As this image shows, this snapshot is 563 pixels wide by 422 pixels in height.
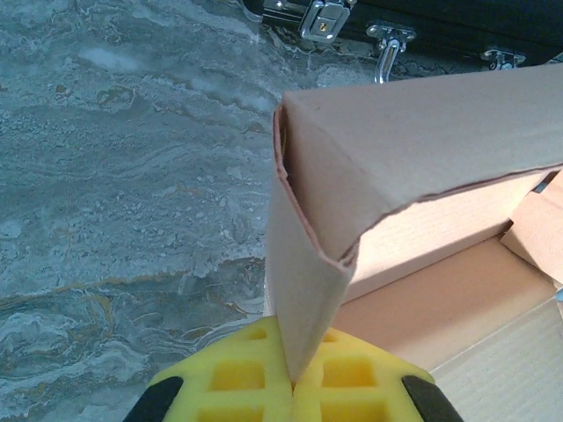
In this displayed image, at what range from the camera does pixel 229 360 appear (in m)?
0.070

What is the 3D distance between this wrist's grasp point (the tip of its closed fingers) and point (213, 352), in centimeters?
2.7

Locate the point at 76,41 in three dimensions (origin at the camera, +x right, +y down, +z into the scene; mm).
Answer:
(-128, -104, 208)

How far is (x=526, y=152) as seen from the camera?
60 mm

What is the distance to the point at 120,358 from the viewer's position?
0.610 feet

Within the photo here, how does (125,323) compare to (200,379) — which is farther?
(125,323)

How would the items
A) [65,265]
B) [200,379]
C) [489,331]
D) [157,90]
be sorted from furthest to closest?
[157,90], [65,265], [489,331], [200,379]

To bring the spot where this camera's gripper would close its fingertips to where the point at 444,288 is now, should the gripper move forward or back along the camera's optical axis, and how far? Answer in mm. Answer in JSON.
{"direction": "forward", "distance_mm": 57}

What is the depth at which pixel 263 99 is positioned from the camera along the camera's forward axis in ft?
0.765

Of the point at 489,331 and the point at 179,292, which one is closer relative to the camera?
the point at 489,331

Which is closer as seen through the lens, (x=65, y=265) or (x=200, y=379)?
(x=200, y=379)

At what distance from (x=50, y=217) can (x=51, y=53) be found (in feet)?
0.326

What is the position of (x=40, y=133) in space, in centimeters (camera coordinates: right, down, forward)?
(-14.0, -4.5, 19.5)

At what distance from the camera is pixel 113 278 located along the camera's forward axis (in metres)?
0.192

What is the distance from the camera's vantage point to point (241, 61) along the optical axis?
234 mm

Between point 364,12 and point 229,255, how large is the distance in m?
0.175

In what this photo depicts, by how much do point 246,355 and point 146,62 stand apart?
0.208m

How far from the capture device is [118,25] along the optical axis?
0.710 ft

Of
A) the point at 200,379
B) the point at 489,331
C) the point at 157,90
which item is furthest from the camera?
the point at 157,90

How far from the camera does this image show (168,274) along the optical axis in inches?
7.85

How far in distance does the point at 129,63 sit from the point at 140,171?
7.0cm

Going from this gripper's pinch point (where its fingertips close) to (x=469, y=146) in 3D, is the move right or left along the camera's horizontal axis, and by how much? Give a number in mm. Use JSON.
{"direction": "right", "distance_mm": 30}

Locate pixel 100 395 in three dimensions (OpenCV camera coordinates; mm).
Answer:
(-98, 97, 181)

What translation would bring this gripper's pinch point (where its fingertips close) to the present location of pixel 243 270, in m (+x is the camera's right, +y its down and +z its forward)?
(-0.027, 0.001, 0.118)

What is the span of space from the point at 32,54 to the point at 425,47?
0.854ft

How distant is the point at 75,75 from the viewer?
20.5cm

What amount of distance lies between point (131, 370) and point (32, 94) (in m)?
0.167
